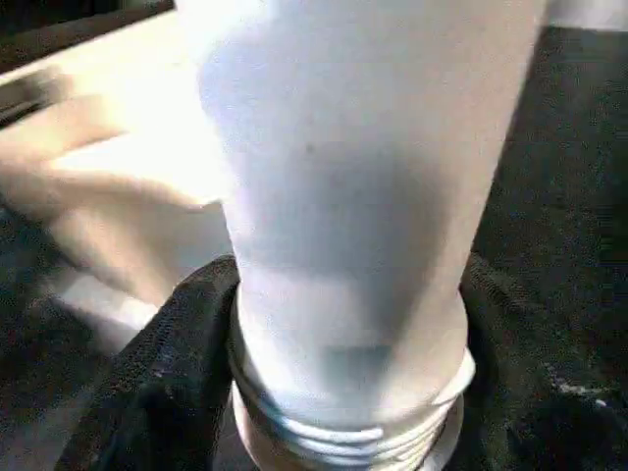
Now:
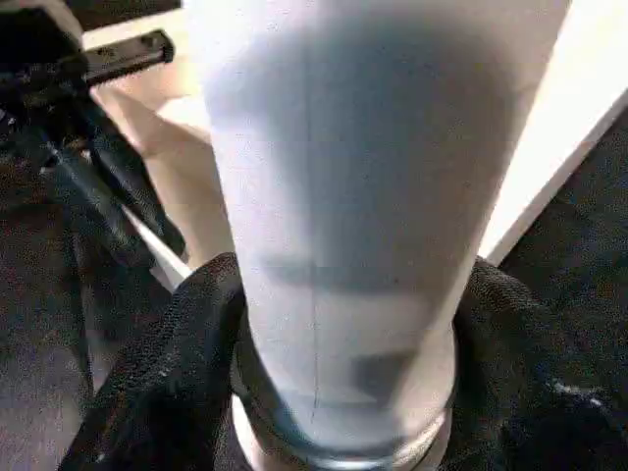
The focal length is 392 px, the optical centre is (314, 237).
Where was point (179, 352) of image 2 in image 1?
on the gripper
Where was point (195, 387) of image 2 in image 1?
on the gripper
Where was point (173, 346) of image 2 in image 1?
on the gripper
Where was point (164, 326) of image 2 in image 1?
on the gripper
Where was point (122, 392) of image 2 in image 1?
on the gripper
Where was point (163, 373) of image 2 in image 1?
on the gripper
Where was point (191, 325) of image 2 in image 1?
on the gripper
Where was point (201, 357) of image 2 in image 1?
on the gripper
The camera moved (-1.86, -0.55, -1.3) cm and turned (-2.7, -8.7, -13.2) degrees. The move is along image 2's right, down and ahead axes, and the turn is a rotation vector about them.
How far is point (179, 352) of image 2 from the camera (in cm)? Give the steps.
Match in image 1: it moves with the camera, so can't triangulate
Estimated depth ≈ 6.7 cm
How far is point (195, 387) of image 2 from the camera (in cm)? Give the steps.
Match in image 1: it moves with the camera, so can't triangulate
Estimated depth ≈ 6.5 cm
